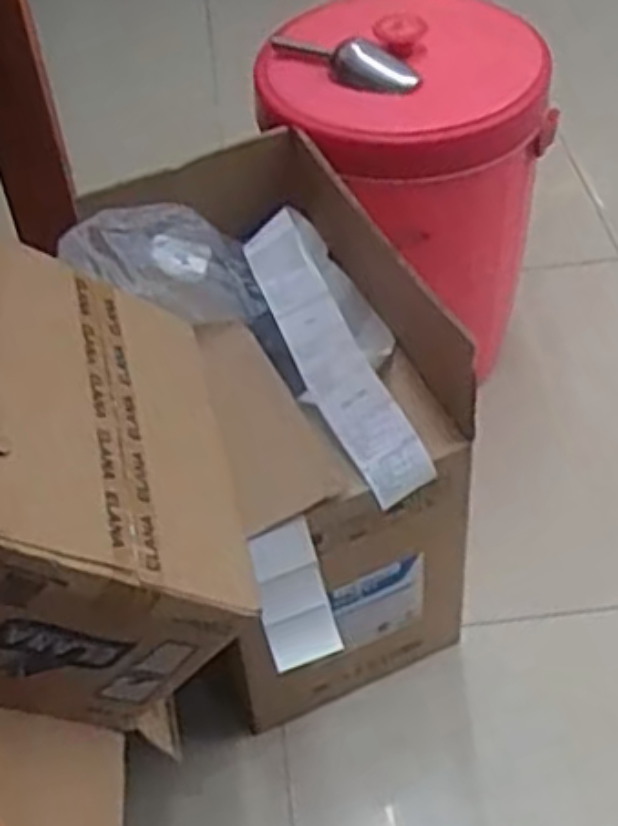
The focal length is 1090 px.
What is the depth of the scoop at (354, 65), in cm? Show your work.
Opposite edges: (275, 36), (405, 93)
True span ≈ 16.5 cm
Span in pixels = √((405 - 275)² + (93 - 36)²) = 142 px
Distance = focal length × true span / span in pixels = 1090 × 16.5 / 142 = 126.7 cm
